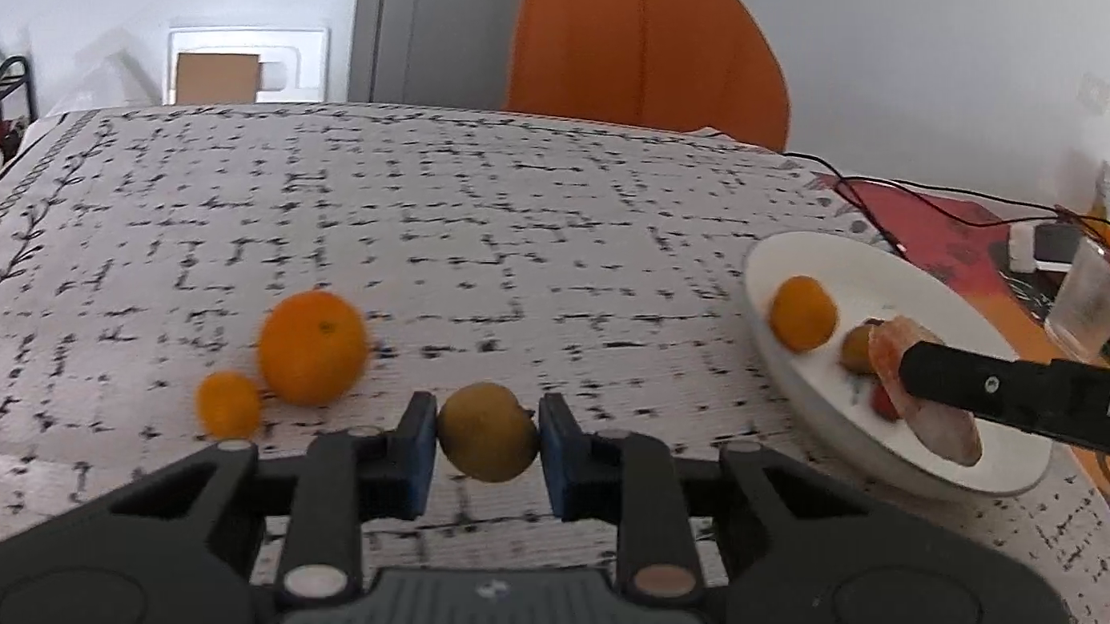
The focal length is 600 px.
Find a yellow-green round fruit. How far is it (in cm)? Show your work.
Position in the image: (486, 430)
Endpoints: (448, 459), (523, 409)
Apparent size = sqrt((523 - 448)^2 + (459 - 409)^2) = 90 px
Physical size: about 2.1 cm
Depth = focal length * physical size / apparent size = 600 * 2.1 / 90 = 14.0 cm
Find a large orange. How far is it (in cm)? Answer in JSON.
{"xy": [312, 347], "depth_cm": 19.3}
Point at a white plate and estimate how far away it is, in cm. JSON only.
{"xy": [868, 282], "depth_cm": 31.9}
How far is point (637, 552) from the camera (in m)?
0.065
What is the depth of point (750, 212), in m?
0.421
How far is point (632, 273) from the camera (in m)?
0.320
